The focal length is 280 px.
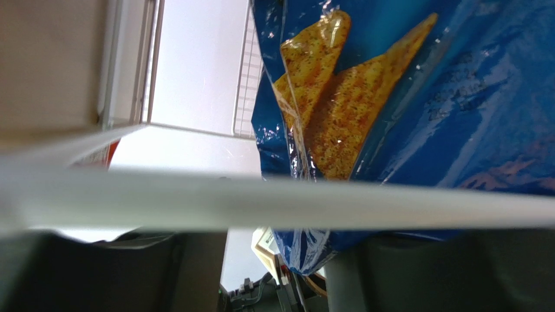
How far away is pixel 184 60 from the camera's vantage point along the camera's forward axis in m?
0.547

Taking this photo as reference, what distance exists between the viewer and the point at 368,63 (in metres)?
0.081

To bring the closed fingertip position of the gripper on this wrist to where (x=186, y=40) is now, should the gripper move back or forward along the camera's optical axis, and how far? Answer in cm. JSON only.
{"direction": "forward", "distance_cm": 38.7}

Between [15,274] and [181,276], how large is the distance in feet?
0.145

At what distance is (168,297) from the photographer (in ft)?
0.216

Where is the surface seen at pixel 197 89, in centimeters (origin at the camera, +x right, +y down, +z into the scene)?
(-15.5, -13.5, 56.9)

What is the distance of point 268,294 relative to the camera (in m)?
0.329

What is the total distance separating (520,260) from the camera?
0.106ft

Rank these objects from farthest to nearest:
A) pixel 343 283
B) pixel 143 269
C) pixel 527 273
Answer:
pixel 343 283 → pixel 143 269 → pixel 527 273

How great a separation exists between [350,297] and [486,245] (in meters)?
0.053

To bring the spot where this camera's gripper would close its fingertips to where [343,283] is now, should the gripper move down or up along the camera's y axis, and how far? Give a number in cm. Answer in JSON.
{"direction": "down", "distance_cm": 2.2}

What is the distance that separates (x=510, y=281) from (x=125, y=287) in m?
0.059

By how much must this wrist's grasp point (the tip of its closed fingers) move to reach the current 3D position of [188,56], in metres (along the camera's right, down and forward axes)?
(-0.166, -0.211, 0.396)

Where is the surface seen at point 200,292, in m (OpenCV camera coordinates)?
(-0.023, 0.044, 0.089)

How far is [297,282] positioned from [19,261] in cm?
30.8

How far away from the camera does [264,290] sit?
13.13 inches

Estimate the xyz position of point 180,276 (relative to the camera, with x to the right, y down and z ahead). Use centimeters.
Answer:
(-2.4, 3.1, 7.1)

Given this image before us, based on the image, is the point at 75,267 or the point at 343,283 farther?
the point at 343,283

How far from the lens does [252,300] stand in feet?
1.075

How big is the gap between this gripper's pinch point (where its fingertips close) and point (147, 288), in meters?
0.096

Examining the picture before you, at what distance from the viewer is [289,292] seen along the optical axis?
0.312 m

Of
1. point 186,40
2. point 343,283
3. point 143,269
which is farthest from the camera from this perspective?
point 186,40

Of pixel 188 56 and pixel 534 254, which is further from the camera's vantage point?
pixel 188 56

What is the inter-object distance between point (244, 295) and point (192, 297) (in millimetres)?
286

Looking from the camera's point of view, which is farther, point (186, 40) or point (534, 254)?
point (186, 40)

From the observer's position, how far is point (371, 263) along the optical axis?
0.061 m
